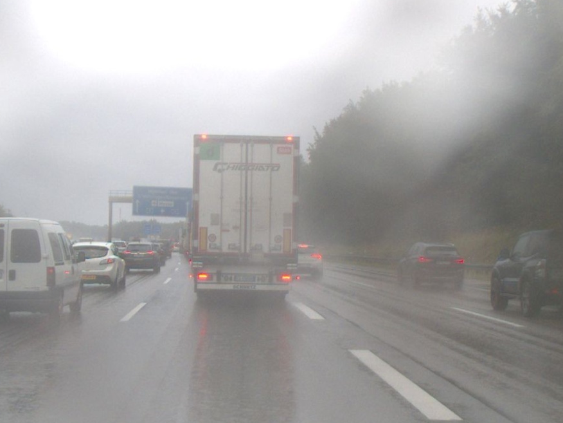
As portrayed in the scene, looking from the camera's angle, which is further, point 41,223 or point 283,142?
point 283,142

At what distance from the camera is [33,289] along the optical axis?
18522 mm

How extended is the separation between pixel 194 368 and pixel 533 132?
153 feet

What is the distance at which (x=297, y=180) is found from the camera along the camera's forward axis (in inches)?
992

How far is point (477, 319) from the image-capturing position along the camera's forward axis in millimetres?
21431

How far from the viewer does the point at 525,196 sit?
68.0m

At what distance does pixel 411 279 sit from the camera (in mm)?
37003

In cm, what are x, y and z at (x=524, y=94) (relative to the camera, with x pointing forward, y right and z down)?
(6400, 1488, -680)

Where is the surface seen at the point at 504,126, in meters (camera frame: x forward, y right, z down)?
(69.33, 14.81, -5.35)

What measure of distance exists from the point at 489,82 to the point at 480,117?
9233mm

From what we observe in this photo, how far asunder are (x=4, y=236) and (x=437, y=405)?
35.6 feet

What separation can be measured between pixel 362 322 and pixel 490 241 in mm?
40560

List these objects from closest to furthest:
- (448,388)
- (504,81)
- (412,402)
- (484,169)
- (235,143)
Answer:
(412,402), (448,388), (235,143), (504,81), (484,169)

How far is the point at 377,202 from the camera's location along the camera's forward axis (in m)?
25.2

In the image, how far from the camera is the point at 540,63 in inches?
2550

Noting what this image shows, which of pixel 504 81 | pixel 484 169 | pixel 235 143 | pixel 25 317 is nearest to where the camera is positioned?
pixel 25 317

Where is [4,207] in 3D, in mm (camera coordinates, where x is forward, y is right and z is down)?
(18613, -4993, -67)

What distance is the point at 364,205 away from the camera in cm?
2516

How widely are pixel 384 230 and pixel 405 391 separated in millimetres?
14403

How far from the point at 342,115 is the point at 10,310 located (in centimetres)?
997

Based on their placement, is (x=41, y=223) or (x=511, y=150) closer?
(x=41, y=223)

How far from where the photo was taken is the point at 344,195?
25.1m
